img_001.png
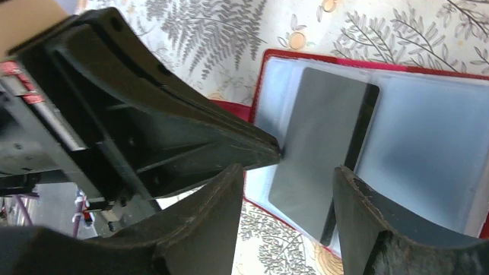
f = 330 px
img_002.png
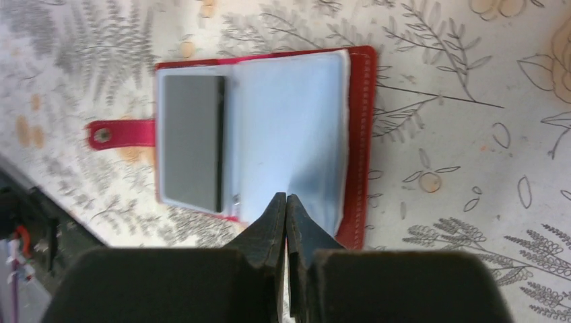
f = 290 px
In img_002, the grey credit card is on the left.
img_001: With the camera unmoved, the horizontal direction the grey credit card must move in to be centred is left.
